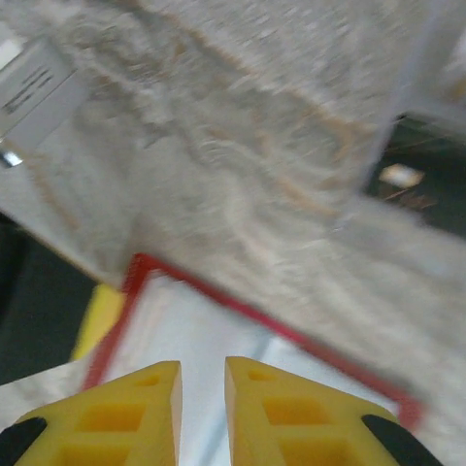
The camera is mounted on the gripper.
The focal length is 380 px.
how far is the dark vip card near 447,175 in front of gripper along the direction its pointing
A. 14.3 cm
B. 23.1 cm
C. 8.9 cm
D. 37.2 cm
C. 8.9 cm
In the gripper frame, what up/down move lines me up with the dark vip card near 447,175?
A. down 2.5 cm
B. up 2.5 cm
B. up 2.5 cm
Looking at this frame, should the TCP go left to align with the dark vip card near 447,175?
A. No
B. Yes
A. No
